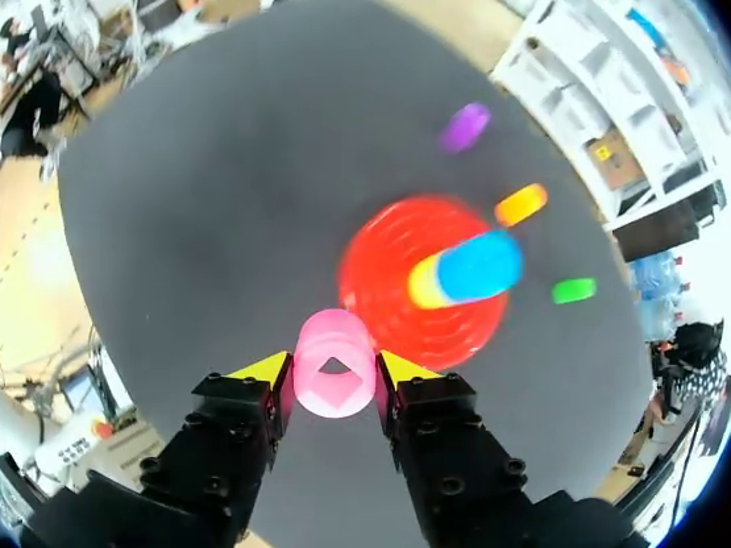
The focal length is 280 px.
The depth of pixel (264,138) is 28 centimetres.
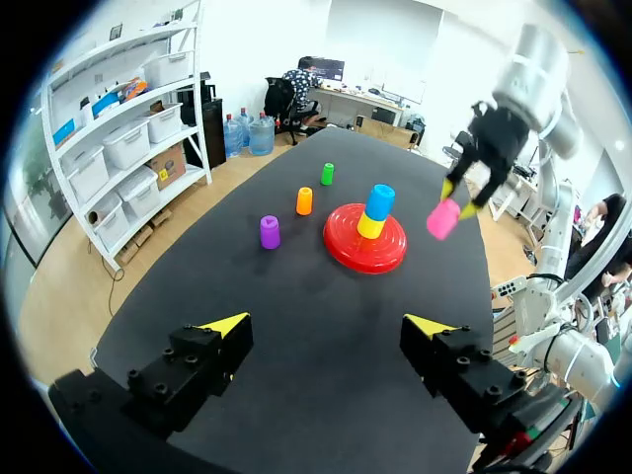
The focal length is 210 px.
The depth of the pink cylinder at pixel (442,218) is 28 centimetres.
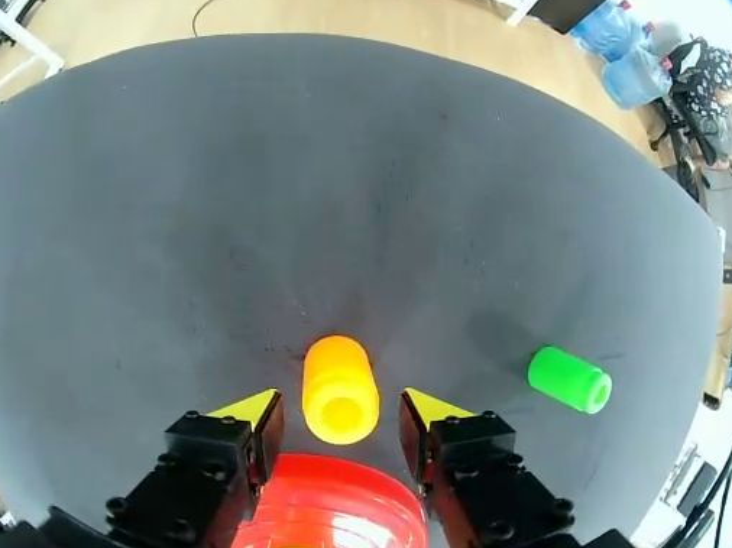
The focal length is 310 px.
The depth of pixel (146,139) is 13 centimetres.
